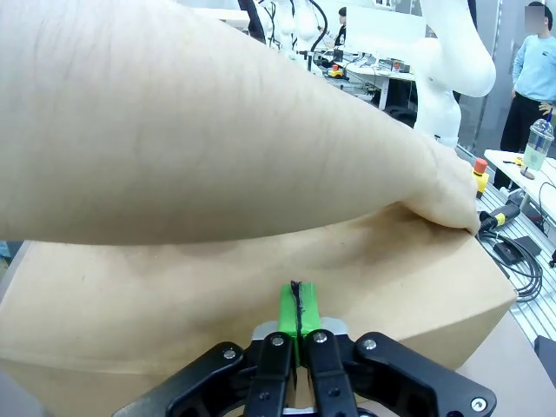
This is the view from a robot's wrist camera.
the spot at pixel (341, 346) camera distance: 10.3 cm
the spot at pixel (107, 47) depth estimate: 6.7 cm
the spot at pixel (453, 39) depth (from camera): 48.2 cm
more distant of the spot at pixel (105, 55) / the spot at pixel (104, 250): The spot at pixel (104, 250)
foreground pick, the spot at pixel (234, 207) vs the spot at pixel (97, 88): The spot at pixel (97, 88)
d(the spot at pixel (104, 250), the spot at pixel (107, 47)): 15.9 cm
